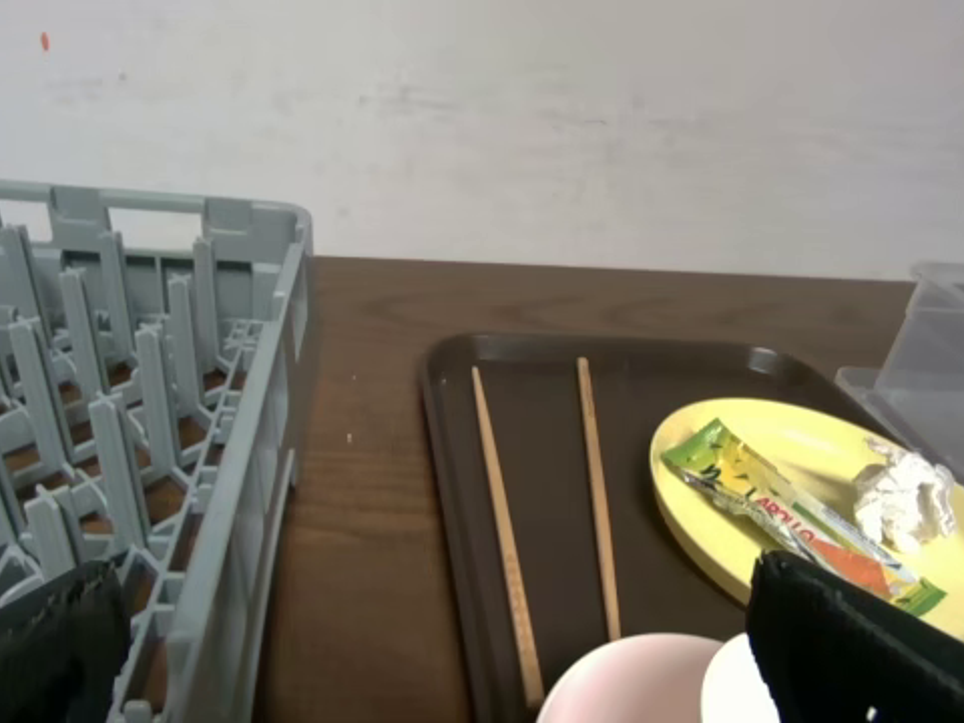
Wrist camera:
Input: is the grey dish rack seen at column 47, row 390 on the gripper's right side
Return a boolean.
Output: False
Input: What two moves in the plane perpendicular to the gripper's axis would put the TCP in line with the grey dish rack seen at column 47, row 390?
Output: 17.4 cm left, 6.9 cm down.
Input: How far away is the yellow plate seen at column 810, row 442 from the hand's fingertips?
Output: 39.9 cm.
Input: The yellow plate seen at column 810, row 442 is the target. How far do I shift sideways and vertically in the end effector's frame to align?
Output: 24.2 cm right, 15.4 cm down.
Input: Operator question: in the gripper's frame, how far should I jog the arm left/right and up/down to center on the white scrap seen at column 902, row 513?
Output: 24.3 cm right, 14.2 cm down.
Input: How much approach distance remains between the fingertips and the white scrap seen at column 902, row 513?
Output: 19.3 cm.
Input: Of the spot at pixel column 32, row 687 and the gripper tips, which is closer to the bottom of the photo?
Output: The spot at pixel column 32, row 687.
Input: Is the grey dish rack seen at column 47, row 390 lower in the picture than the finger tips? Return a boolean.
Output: False.
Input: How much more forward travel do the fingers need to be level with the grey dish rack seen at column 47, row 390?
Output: 19.0 cm.
